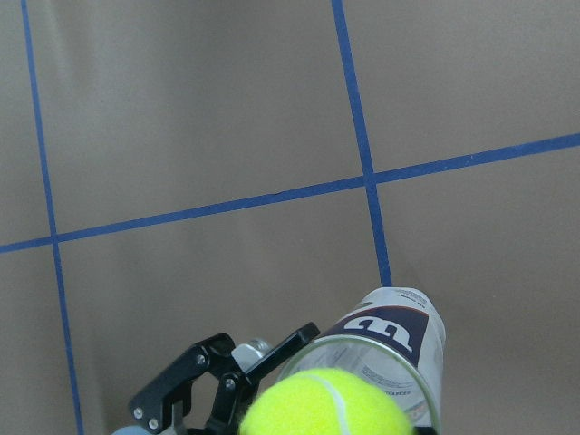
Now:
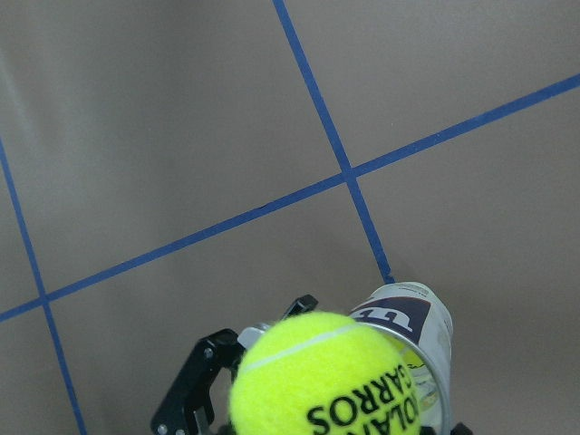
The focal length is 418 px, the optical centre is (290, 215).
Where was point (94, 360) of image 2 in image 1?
[92, 306]
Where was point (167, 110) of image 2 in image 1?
[199, 75]
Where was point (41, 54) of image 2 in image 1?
out of view
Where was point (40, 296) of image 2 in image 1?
[51, 235]
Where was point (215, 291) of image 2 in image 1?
[216, 266]
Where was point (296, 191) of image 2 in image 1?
[314, 185]
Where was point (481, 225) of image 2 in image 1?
[495, 259]
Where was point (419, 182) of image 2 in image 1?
[440, 202]
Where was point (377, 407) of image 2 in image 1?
out of view
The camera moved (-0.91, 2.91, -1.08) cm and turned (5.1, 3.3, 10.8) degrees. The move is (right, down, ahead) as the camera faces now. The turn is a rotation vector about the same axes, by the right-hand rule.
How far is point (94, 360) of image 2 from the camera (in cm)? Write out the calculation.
Same point in image 1: (92, 306)
Lens distortion: small
Without the rotation = (92, 306) rotated by (-5.1, -3.3, -10.8) degrees = (81, 389)
Shift in y = 389 - 360 = 29 px
Pixels from centre = 389 - 215 = 174 px
Depth = (focal length * move down - pixels from centre * move ahead) / shift = (418 * 2.91 - 174 * (-1.08)) / 29 = (1216.38 - (-187.92)) / 29 = 1404.3 / 29 = 48.4 cm
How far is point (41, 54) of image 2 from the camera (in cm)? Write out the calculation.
Same point in image 1: out of view, so can't triangulate
Depth by eye: about 51.5 cm
